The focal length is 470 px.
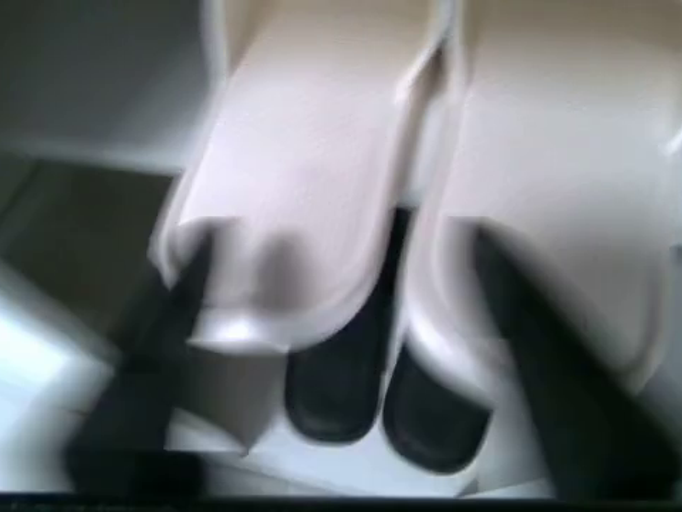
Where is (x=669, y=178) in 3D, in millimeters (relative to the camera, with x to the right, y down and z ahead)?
(105, -25, 154)

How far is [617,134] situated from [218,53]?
0.489 ft

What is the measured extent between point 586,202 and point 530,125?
3.2 centimetres

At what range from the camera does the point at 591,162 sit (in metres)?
0.156

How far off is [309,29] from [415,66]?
48mm

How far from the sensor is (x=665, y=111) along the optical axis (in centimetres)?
16.2

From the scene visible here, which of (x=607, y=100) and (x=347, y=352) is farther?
(x=347, y=352)

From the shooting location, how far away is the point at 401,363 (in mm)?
368

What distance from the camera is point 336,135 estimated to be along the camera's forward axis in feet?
0.550

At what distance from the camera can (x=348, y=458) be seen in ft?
1.858

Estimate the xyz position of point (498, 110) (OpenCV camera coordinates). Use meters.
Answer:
(0.053, -0.050, 0.162)

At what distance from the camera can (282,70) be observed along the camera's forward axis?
180 millimetres

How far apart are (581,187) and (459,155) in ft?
0.129

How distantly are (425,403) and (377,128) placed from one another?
0.245m

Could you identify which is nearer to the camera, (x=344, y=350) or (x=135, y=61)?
(x=135, y=61)

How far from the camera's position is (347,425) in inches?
13.62

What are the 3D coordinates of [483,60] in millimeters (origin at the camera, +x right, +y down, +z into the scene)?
(51, -70, 170)

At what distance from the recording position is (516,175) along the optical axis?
0.155 meters

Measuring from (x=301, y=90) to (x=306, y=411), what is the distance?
254mm

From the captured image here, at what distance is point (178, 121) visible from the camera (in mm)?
188
